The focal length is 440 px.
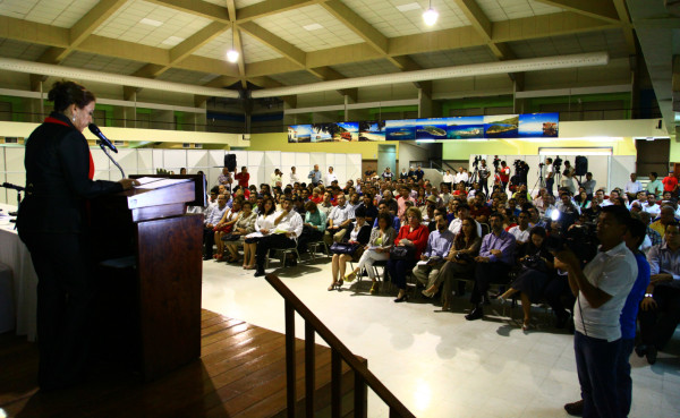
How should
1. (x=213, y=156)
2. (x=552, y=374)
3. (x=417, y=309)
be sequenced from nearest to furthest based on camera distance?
(x=552, y=374) < (x=417, y=309) < (x=213, y=156)

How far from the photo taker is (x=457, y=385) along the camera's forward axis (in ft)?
11.3

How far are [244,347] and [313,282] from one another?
3.95m

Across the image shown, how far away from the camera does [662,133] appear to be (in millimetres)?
14148

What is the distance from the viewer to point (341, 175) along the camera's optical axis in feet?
62.5

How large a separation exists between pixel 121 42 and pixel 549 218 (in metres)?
15.6

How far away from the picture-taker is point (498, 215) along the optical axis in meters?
5.16

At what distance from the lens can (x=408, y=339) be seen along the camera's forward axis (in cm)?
436

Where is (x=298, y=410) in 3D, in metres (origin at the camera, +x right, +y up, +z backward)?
(-0.18, -0.90, -1.95)

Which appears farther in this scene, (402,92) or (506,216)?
(402,92)

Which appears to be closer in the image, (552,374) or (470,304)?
(552,374)

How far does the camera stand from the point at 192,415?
5.98 ft

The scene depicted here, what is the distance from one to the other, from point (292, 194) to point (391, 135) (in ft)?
33.1

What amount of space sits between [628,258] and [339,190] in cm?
846

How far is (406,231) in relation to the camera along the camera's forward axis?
19.8 ft

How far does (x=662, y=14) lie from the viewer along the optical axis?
165 inches

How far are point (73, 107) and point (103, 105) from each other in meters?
22.8

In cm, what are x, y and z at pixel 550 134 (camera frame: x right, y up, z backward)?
(764, 272, -1585)

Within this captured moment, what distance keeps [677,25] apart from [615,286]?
11.4 feet

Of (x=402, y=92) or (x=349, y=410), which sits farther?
(x=402, y=92)

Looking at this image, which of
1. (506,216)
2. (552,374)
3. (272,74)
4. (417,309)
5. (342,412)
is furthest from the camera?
(272,74)

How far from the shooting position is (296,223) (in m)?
7.27

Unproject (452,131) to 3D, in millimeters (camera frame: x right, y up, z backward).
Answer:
(4601, 3145, -17797)
